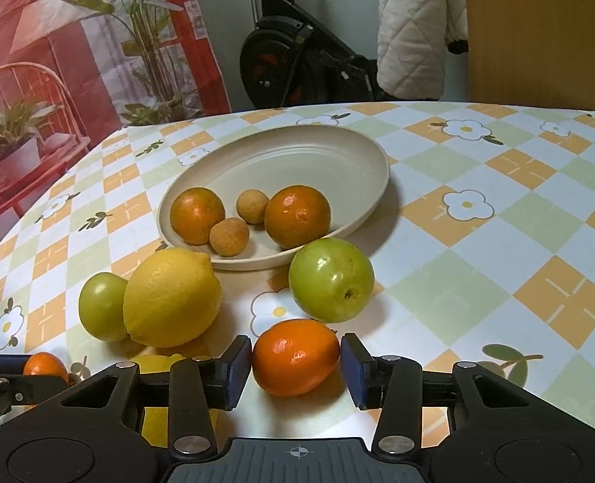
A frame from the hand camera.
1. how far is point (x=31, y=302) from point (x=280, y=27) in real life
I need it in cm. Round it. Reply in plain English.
The straight-line distance between point (x=280, y=27) and point (x=31, y=302) is 119 centimetres.
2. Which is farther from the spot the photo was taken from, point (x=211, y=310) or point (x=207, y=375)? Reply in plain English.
Of point (x=211, y=310) and point (x=207, y=375), the more distant from the viewpoint is point (x=211, y=310).
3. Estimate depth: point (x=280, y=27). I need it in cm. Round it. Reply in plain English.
Relative to the camera, point (x=280, y=27) sits at a depth of 109 centimetres.
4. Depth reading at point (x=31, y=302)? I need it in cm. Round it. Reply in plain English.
Point (x=31, y=302) has a depth from the camera of 28 centimetres.
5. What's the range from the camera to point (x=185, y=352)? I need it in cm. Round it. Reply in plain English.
The estimated depth of point (x=185, y=352) from the camera is 20 centimetres.
